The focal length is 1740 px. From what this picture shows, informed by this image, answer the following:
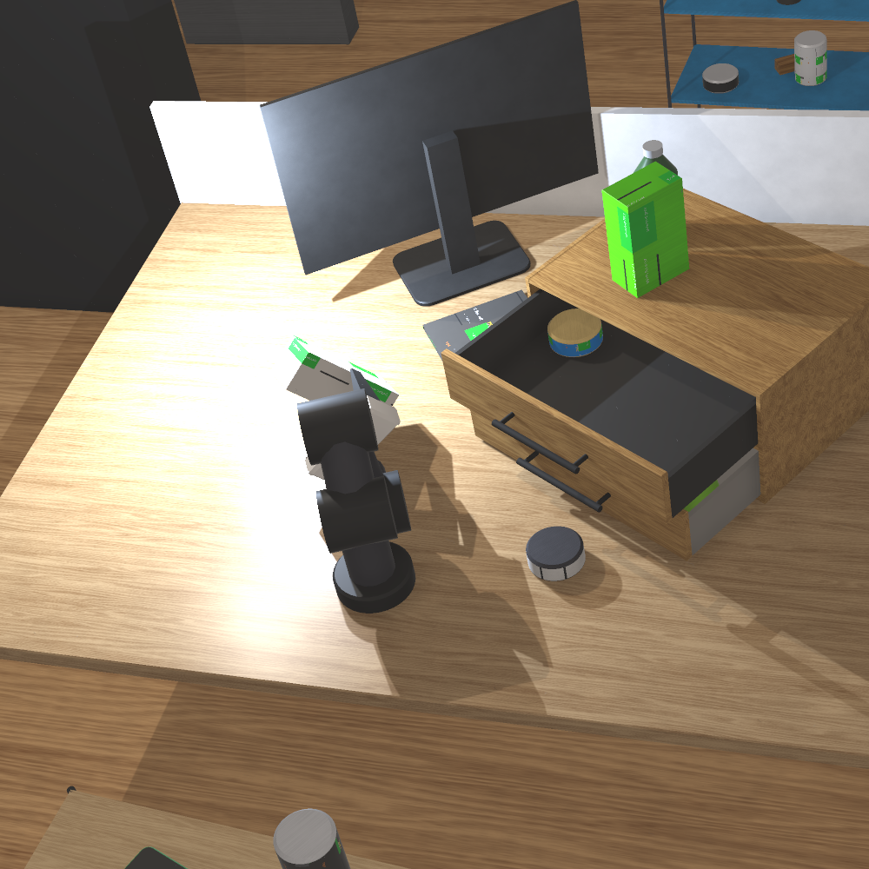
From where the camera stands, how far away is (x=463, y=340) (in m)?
2.956

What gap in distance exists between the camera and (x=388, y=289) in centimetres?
310.7

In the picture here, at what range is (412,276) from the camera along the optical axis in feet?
10.194

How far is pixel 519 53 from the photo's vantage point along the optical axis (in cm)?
289.1

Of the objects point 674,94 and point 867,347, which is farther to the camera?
point 674,94

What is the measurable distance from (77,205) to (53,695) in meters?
1.367

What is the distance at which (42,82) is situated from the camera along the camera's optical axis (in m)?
4.216

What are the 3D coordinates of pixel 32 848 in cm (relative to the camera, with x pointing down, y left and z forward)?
(82.5, 80.1, 345.7)

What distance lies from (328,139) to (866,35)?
9.064 ft

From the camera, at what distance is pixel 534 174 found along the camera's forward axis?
3.053m

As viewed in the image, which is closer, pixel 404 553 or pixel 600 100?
pixel 404 553

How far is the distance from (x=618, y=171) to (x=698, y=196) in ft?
1.093

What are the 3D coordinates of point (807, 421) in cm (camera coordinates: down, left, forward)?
(-2.0, -55.1, 256.2)

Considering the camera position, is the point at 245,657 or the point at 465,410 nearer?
the point at 245,657

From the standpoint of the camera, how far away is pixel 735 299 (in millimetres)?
2592

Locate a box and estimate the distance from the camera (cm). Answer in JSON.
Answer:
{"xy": [322, 373], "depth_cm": 268.5}

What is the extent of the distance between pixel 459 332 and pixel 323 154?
0.379 metres

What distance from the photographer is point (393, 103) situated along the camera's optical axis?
286.9cm
